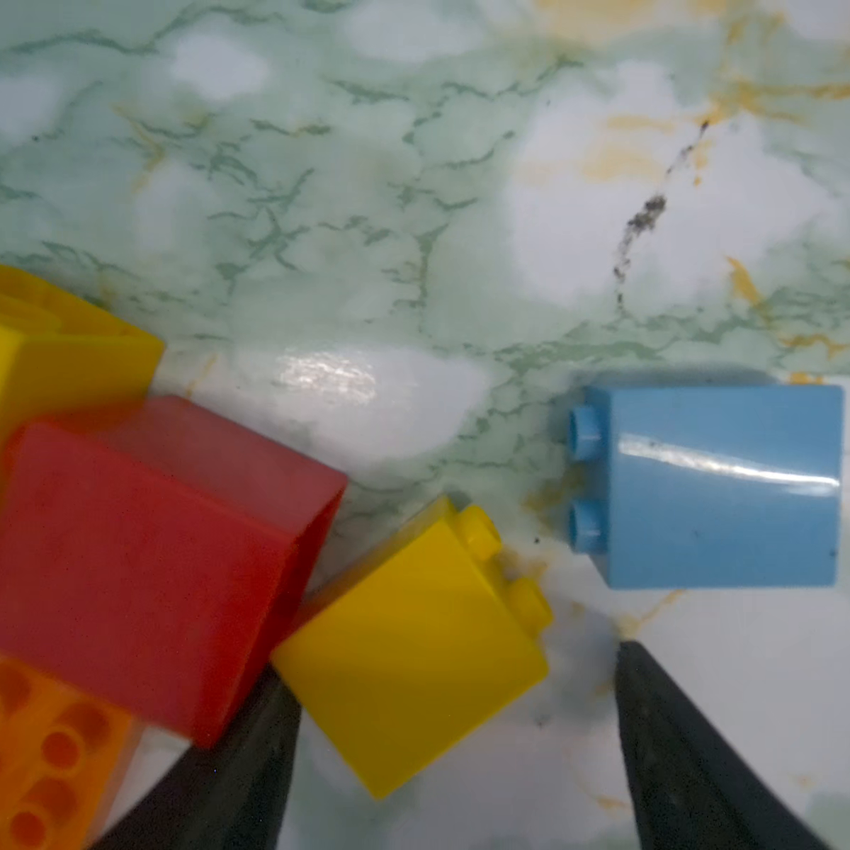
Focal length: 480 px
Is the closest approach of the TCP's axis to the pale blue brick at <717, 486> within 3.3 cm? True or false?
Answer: false
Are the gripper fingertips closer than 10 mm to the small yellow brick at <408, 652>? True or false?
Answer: false
